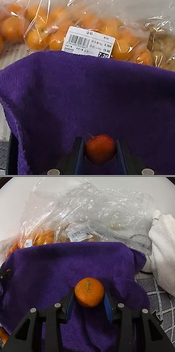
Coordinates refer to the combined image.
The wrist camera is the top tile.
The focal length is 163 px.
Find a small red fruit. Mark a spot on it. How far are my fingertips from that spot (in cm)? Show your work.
Where the fingertips would meet: pixel (99, 143), depth ≈ 13.1 cm
Small red fruit: pixel (100, 148), depth ≈ 11.1 cm
Ahead = object depth − fingertip depth = 11.1 − 13.1 = -2.0 cm
Right of the fingertips ≈ 0.1 cm
Down from the fingertips ≈ -0.1 cm
Total distance = √(ahead² + right² + down²) = √((-2.0)² + 0.1² + (-0.1)²) = 2.0 cm
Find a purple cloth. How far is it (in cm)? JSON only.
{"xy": [129, 102], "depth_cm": 17.2}
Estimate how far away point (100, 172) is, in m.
0.13
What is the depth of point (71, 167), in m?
0.08
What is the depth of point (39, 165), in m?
0.10
